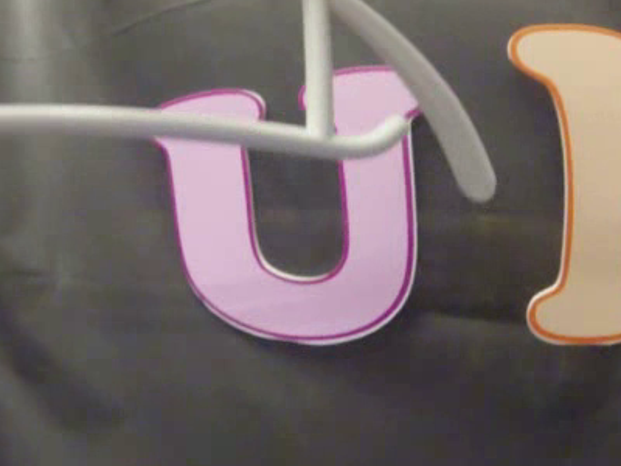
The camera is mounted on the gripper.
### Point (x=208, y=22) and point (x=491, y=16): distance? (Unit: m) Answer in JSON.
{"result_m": 0.305}

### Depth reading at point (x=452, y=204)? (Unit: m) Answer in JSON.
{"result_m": 0.426}

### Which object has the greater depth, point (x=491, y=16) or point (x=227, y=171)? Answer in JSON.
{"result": "point (x=227, y=171)"}

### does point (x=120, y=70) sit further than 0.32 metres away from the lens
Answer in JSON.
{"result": true}

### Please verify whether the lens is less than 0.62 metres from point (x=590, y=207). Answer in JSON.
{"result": true}

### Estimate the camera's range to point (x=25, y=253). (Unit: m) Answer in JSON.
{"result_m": 0.572}

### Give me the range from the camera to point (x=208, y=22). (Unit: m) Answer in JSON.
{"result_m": 0.522}

